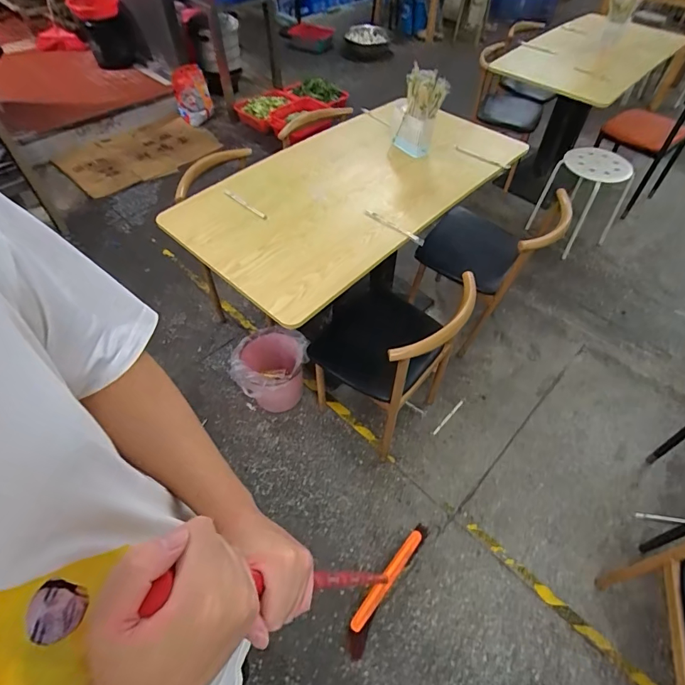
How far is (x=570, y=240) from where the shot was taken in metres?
1.94

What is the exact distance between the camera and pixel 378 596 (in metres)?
1.11

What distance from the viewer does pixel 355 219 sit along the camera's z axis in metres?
1.19

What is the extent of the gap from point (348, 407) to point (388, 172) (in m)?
0.84

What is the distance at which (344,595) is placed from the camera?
124.0cm

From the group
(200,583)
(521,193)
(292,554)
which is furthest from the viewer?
(521,193)

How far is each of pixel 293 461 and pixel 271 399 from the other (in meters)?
0.24

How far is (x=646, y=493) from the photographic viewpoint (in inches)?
55.20

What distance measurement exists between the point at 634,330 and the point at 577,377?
0.37 metres

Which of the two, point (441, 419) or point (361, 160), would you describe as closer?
point (361, 160)

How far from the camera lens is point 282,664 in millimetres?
1148

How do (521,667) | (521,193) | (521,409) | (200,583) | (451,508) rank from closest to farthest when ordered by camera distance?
(200,583) → (521,667) → (451,508) → (521,409) → (521,193)

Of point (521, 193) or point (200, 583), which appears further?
point (521, 193)

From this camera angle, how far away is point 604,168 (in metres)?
1.75

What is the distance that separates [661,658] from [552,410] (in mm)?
766

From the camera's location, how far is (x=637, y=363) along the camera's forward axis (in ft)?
5.68

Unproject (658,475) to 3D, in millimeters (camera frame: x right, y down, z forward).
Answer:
(1095, 459, 1436)

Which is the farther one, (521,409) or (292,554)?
(521,409)

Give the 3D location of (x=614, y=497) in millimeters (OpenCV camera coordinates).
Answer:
(915, 520, 1402)

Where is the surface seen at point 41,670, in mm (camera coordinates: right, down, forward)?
(-162, 177, 238)

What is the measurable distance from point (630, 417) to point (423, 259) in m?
0.97

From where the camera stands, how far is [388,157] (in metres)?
1.36

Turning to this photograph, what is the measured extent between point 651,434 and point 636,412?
0.300ft
